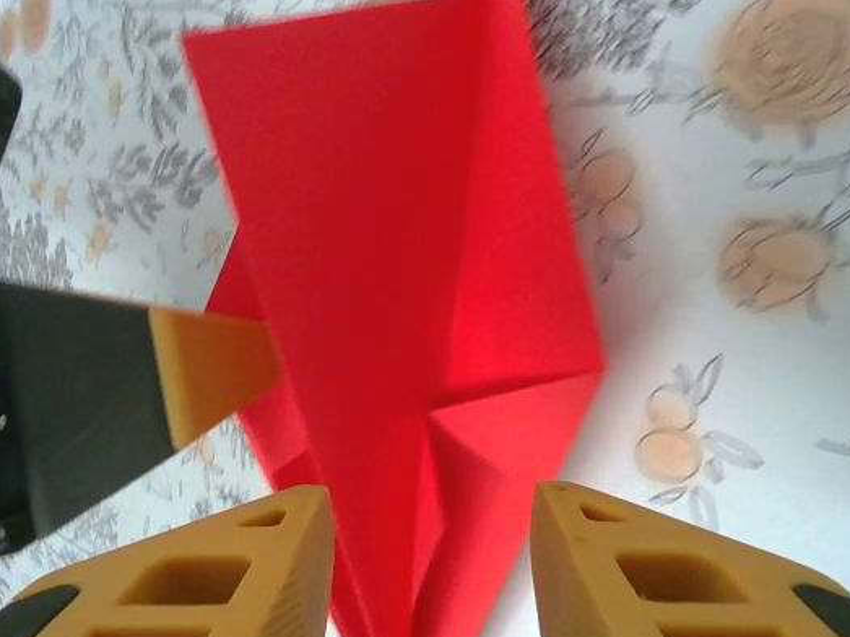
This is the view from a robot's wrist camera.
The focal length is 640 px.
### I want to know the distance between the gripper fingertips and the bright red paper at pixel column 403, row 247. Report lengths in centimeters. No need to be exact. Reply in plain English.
The bright red paper at pixel column 403, row 247 lies roughly 7 centimeters from the fingertips.

